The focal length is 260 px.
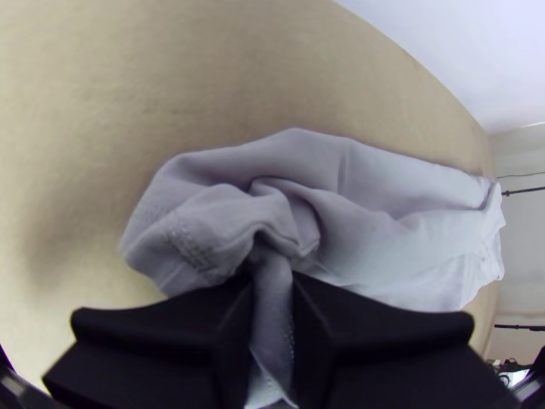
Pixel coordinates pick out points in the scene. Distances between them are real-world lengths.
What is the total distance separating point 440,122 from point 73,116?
38.0cm

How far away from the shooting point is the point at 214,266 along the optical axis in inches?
3.22

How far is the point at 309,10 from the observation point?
163mm

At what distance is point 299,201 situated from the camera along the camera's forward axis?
0.114m

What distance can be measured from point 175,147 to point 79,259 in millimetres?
62

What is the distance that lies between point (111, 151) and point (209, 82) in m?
0.057

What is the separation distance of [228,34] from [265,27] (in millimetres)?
29

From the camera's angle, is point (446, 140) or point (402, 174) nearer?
point (402, 174)

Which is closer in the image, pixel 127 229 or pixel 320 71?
pixel 127 229

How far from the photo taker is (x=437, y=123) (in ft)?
0.925

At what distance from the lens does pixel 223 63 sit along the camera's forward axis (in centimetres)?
12.0

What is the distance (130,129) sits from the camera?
9.4cm

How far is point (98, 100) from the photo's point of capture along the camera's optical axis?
0.086 m

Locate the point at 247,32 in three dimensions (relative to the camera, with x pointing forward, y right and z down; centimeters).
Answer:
(13.0, -1.4, -10.2)

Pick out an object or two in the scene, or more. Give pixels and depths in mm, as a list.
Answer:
- t-shirt [381,204]: 166 mm

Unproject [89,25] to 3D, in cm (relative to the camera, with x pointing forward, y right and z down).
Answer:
(8.0, -8.8, -8.7)

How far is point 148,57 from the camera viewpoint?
0.322 ft

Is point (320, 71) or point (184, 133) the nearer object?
point (184, 133)
